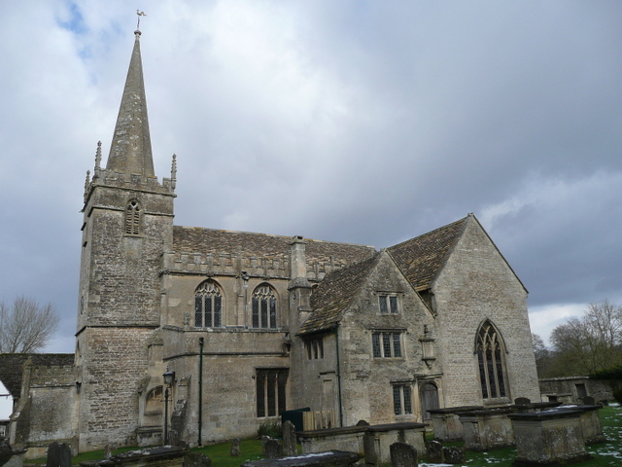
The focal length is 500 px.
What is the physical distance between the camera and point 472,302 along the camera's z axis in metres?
27.7

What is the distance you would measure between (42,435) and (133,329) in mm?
7246

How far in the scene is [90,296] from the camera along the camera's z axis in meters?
29.5

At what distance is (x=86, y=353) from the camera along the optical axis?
93.9ft

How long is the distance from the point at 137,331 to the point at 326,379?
12832 millimetres

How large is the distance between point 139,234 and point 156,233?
1111 mm

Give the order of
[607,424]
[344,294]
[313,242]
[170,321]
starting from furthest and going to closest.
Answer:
[313,242], [170,321], [344,294], [607,424]

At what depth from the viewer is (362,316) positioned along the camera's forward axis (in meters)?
23.9

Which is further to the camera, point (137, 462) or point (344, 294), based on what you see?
point (344, 294)

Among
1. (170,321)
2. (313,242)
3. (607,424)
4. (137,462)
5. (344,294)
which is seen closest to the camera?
(137,462)

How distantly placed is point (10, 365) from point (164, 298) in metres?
16.9

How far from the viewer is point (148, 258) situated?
3175 cm

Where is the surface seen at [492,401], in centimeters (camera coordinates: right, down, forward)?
(962, 890, 2677)

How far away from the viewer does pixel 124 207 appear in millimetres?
32031

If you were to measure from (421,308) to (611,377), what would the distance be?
28.9ft

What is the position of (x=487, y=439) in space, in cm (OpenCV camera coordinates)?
(599, 698, 1711)

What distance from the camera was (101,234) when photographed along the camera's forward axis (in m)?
31.0

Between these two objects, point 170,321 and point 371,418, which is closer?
point 371,418

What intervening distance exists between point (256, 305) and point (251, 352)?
7.14m

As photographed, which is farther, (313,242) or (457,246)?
(313,242)

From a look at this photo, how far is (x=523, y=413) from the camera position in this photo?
45.4ft

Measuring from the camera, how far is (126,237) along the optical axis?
31.7 m

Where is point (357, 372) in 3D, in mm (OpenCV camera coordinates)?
(2087, 6262, 22797)
